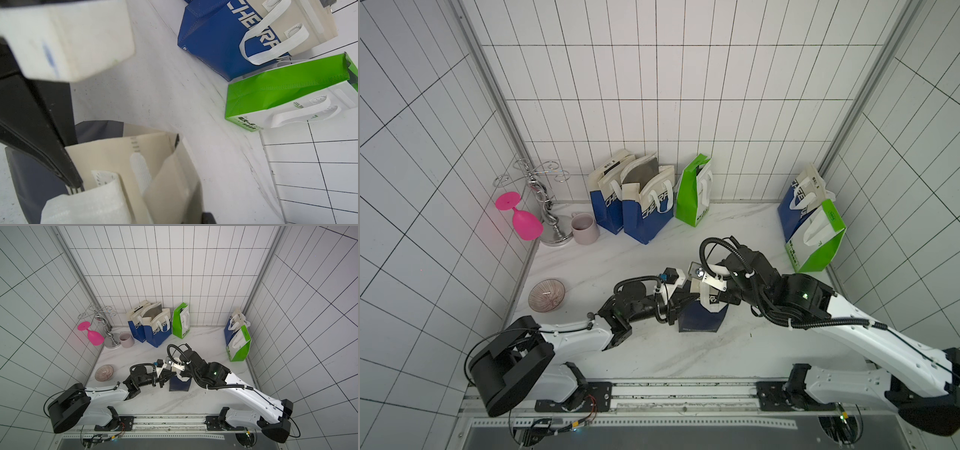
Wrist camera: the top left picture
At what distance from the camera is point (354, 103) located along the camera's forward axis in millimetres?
365

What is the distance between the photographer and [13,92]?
0.350ft

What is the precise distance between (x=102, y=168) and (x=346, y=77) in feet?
1.299

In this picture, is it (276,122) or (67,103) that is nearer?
(67,103)

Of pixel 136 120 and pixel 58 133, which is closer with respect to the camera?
pixel 58 133

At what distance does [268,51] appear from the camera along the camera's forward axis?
15.72 inches

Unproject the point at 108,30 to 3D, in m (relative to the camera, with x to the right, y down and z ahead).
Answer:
(-0.023, -0.025, 0.065)

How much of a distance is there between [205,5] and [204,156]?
12.60 inches

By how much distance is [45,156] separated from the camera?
4.92 inches

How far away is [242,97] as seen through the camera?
486mm

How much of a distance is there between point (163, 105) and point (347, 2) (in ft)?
1.532

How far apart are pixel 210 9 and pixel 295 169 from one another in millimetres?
513

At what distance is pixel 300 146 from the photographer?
562mm

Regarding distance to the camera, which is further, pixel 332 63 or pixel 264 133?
pixel 264 133

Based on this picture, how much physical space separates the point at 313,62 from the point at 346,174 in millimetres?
327

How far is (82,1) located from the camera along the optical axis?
5.7 cm

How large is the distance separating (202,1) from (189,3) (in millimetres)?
67

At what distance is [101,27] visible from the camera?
63 mm

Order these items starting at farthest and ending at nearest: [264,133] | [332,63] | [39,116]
1. [264,133]
2. [332,63]
3. [39,116]

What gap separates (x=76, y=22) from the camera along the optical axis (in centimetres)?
5.6

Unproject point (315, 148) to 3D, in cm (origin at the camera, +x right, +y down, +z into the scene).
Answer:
(39.2, 9.8, 53.3)

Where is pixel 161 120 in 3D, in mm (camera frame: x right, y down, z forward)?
(-38, 16, 409)

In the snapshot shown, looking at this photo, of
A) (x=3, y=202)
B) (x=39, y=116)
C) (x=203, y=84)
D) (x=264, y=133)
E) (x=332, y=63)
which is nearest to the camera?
(x=39, y=116)
